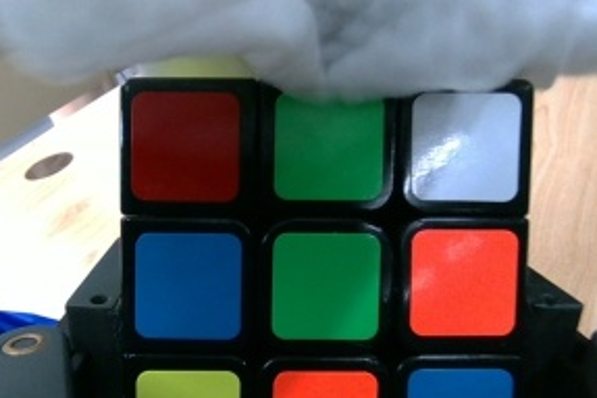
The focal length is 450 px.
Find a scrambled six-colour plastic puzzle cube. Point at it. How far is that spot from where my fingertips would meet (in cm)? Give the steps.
Where the fingertips would meet: at (292, 275), depth ≈ 11.2 cm
Scrambled six-colour plastic puzzle cube: at (323, 238), depth ≈ 6.8 cm
Ahead = object depth - fingertip depth = 6.8 - 11.2 = -4.4 cm
Right of the fingertips ≈ 0.0 cm
Down from the fingertips ≈ -0.8 cm
Straight-line distance = sqrt(ahead^2 + right^2 + down^2) = sqrt((-4.4)^2 + 0.0^2 + (-0.8)^2) = 4.5 cm
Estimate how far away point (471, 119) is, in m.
0.065
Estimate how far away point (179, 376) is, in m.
0.071
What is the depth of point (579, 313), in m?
0.073
